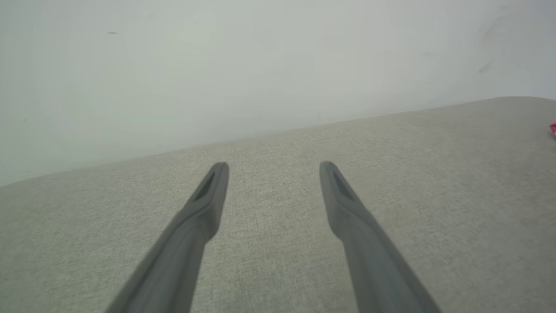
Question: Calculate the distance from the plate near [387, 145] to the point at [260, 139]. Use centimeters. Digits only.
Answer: Not in this picture.

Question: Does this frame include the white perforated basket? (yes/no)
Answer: No.

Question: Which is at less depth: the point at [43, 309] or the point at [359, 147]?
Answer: point at [43, 309]

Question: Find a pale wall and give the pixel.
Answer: [217, 61]

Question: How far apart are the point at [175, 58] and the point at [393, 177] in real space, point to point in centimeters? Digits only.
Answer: 41.6

